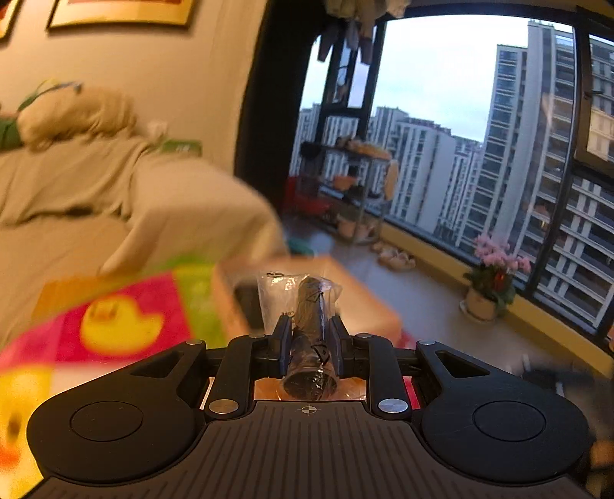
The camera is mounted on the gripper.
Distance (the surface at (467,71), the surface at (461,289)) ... 173.9 centimeters.
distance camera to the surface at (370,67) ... 234.6 centimeters.
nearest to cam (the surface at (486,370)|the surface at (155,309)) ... The surface at (486,370).
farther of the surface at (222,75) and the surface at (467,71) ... The surface at (467,71).
